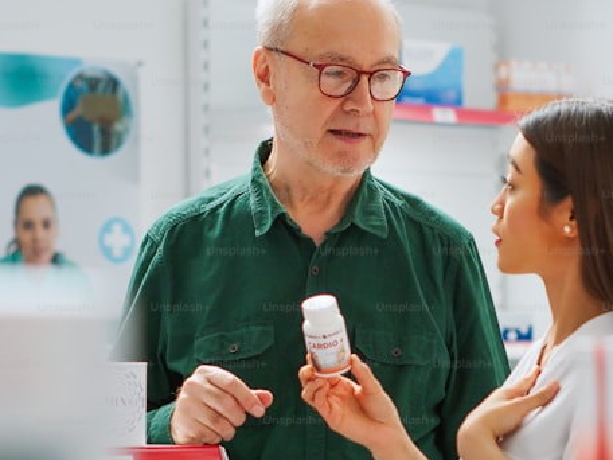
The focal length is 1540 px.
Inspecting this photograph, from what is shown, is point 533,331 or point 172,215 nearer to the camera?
point 172,215

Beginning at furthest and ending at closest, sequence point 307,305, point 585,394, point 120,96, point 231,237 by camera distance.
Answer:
point 120,96 → point 231,237 → point 307,305 → point 585,394

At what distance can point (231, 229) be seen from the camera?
8.93ft

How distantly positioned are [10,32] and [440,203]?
1877mm

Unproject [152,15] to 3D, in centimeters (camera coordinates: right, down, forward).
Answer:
(-62, -86, 627)

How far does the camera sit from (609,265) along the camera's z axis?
209 cm

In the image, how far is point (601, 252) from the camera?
210cm

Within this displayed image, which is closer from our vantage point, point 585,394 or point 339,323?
point 585,394

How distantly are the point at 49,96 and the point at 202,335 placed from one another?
11.3ft

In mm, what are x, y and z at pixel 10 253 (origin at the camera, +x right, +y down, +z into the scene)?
(-1102, 89, 5808)

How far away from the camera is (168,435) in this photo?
2.54 m

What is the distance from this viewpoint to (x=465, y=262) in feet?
9.10

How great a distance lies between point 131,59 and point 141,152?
369mm

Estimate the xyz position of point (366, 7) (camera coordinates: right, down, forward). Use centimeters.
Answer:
(10, -38, 266)

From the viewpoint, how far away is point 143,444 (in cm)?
245

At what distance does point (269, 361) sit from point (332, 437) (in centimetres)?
17

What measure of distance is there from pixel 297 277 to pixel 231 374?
0.30 metres

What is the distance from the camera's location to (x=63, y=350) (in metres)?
0.98

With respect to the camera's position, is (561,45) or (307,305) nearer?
(307,305)

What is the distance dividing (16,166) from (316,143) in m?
3.39

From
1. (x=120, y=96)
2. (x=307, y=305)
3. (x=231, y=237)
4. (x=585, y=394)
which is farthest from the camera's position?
(x=120, y=96)

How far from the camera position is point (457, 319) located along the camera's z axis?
2.78 meters

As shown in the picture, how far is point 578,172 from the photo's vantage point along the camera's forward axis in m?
2.12
